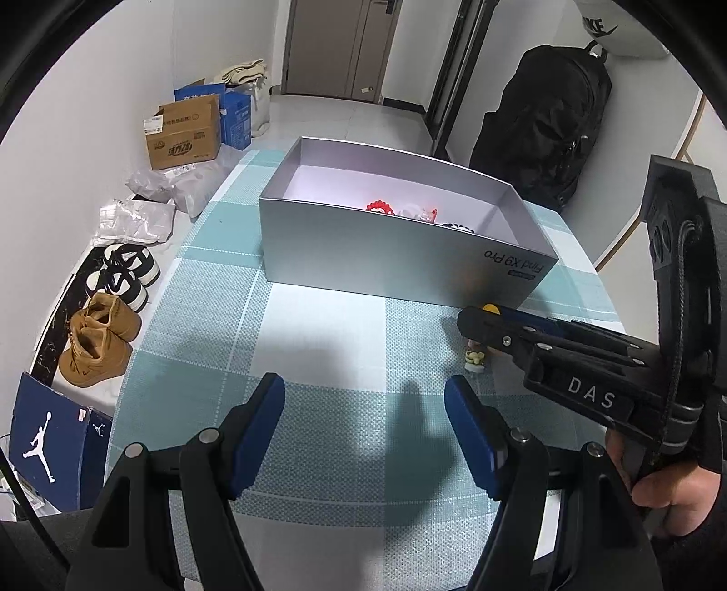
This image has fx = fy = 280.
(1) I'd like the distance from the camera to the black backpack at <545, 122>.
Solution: Close to 32 cm.
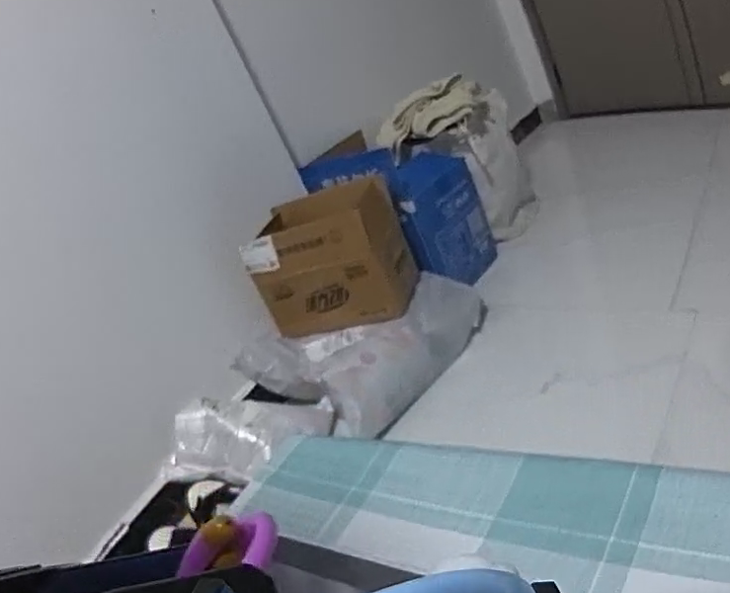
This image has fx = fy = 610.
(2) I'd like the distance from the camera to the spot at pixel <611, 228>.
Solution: Close to 138 cm.
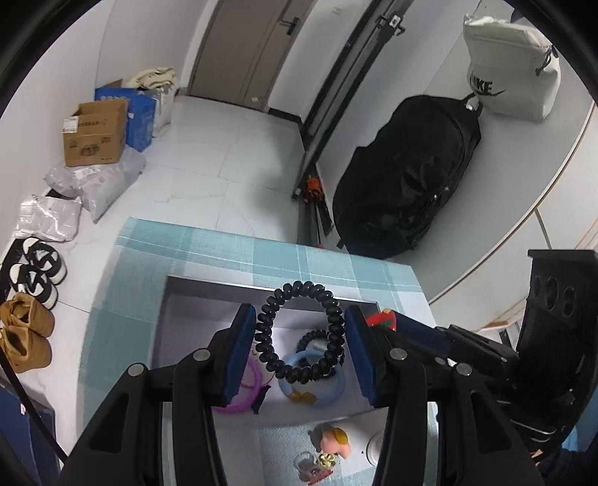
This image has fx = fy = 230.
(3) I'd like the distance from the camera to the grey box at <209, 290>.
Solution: Close to 16 cm.
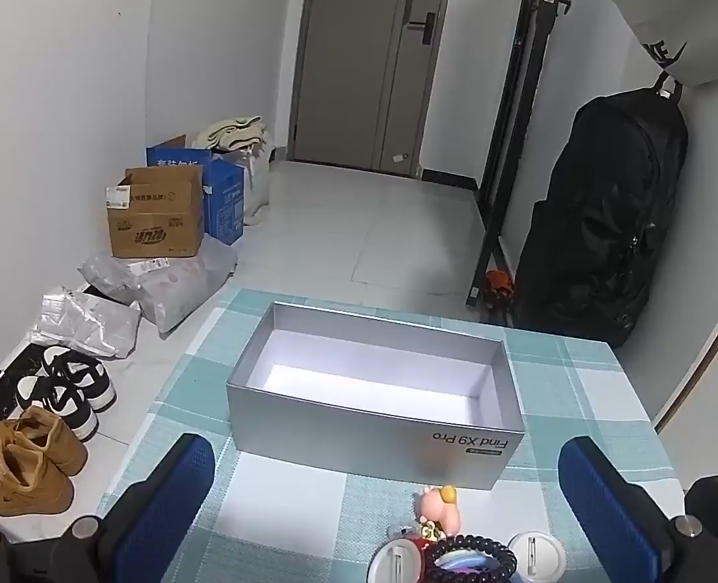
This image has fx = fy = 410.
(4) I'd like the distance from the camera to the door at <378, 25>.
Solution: Close to 204 cm.
